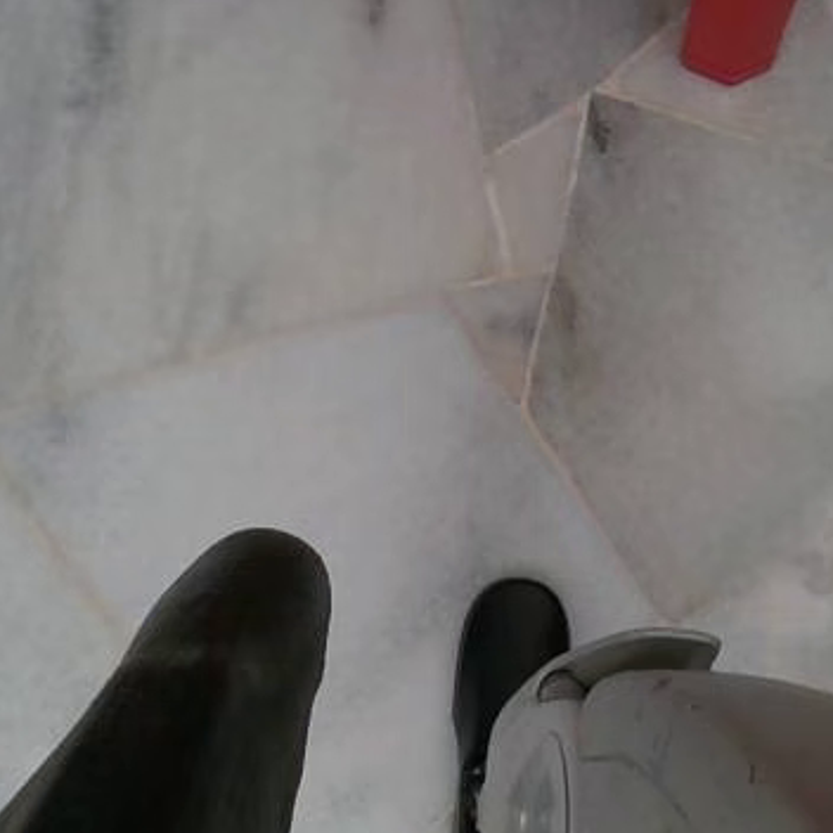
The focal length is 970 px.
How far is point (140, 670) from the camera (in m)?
0.073
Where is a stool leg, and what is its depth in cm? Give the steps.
Location: (739, 24)
Edges: (682, 37), (784, 37)
Size in the image = 784 - 682 = 102 px
Real size ~ 6.2 cm
Depth = focal length * real size / size in the image = 970 * 6.2 / 102 = 59.0 cm
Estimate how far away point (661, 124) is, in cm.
62.4
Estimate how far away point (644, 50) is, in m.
0.621
